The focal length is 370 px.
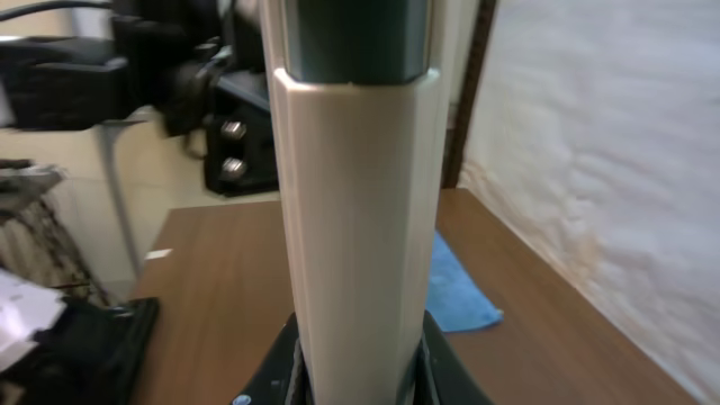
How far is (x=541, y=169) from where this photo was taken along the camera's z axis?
758 mm

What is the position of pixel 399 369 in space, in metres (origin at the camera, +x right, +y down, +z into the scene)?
(0.009, 0.033, 0.074)

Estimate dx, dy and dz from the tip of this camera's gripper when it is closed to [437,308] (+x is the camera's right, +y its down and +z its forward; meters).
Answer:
(0.134, 0.146, 0.526)

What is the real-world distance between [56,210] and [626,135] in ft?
5.606

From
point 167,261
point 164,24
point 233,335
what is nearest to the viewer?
point 164,24

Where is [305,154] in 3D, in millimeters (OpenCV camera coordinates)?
(-8, -7, 53)

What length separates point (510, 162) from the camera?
0.856 metres

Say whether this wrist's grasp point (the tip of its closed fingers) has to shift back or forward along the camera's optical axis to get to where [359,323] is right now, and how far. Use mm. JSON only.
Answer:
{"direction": "back", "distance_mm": 34}

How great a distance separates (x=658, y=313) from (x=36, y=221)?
1.589m

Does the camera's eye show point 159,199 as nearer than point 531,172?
No

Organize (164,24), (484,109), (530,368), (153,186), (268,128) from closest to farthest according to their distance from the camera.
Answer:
(268,128) → (164,24) → (530,368) → (484,109) → (153,186)

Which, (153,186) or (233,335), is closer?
(233,335)

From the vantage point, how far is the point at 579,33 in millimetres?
647

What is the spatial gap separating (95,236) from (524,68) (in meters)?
1.572

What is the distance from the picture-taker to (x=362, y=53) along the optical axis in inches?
1.83

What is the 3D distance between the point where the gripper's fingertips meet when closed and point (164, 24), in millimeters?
242

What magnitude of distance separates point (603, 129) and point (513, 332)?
37.0cm

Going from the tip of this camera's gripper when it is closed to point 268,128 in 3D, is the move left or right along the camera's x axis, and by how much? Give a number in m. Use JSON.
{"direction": "left", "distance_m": 0.048}

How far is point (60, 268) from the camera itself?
1254 mm

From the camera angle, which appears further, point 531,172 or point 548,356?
point 531,172

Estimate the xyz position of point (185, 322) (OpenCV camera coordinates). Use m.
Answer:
(-0.276, 0.188, 0.587)

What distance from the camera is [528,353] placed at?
0.553m

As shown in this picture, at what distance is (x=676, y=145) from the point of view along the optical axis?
0.509 meters

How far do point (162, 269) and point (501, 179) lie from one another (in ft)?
2.523

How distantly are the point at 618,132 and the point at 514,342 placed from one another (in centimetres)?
37.6

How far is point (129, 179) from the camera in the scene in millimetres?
1365

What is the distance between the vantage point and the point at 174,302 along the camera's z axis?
0.626 metres
